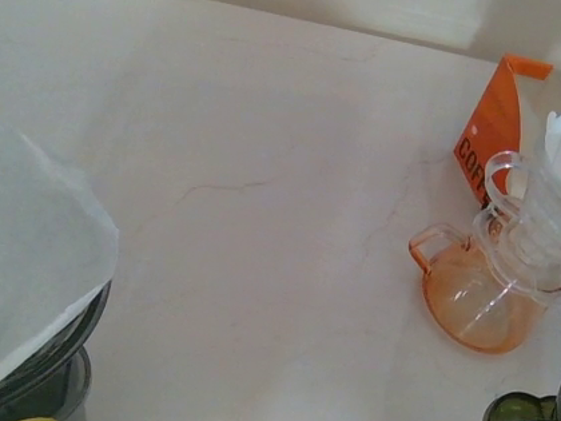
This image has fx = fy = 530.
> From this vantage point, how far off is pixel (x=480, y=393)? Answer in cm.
40.0 centimetres
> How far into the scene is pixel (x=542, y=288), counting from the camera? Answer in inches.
14.3 inches
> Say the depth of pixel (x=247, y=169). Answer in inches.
18.9 inches
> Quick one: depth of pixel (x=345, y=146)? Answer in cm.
54.3 centimetres
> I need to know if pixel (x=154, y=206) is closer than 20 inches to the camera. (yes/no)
Yes
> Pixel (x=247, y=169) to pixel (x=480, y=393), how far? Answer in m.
0.275 metres
